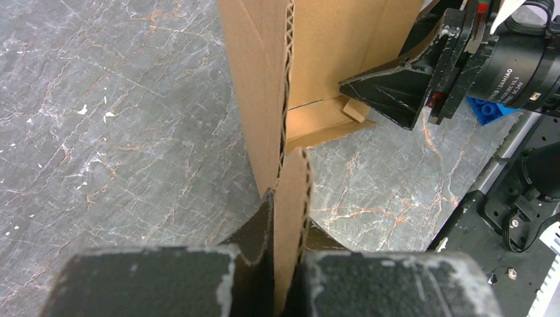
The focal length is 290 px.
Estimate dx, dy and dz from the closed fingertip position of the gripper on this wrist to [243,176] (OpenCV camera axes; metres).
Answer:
(-0.040, -0.001, 0.143)

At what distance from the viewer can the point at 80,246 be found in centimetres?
24.8

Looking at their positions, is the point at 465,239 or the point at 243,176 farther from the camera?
the point at 465,239

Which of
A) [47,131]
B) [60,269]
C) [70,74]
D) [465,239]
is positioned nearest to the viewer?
[60,269]

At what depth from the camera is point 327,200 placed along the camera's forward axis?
301mm

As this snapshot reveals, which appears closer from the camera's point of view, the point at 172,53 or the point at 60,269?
the point at 60,269

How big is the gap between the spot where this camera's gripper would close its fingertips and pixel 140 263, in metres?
0.118

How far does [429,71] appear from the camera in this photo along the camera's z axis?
0.684ft

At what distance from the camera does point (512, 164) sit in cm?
35.1

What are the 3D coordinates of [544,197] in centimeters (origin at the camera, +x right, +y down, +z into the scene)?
(30.5, 4.5, 33.2)

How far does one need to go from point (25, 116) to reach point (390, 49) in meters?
0.352

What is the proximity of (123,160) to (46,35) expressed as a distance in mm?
164

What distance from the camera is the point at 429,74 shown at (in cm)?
21.2

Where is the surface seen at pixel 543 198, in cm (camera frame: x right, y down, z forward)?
(30.6, 4.6, 33.3)

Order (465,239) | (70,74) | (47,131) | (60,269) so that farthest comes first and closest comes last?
(465,239) → (70,74) → (47,131) → (60,269)

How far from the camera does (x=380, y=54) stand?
26.9cm

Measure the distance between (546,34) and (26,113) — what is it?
1.416 ft

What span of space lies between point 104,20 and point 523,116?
54.3cm

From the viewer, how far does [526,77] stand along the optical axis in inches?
7.49

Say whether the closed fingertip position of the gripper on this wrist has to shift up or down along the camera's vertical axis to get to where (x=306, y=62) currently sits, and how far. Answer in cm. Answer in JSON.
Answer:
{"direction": "up", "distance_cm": 10.8}

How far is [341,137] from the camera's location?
314 mm

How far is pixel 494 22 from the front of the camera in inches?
6.80

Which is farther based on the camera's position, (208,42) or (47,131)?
(208,42)

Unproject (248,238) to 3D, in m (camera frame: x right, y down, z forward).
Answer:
(-0.011, 0.023, 0.084)

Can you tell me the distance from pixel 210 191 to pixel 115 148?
101 millimetres

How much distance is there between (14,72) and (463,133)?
50.6 centimetres

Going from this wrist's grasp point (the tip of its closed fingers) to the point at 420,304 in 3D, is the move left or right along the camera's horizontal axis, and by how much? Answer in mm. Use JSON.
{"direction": "right", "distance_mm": 16}
